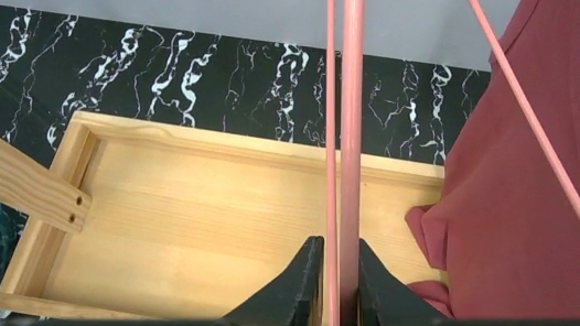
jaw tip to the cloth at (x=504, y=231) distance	23.9cm.
